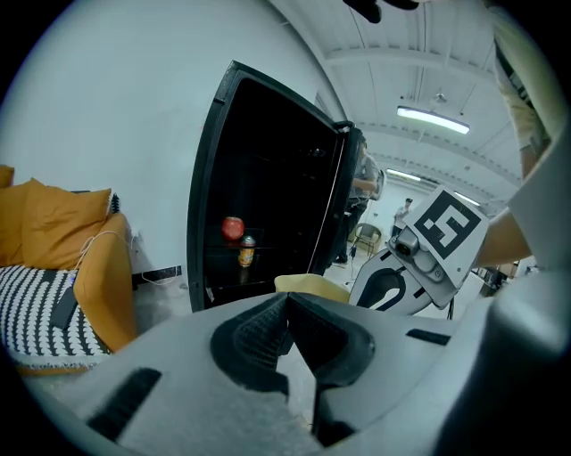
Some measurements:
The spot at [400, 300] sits 0.120 meters from the camera.
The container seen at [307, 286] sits 0.288 meters from the camera.
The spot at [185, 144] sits 0.603 meters from the camera.
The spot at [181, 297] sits 0.722 meters from the camera.
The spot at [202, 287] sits 0.277 meters from the camera.
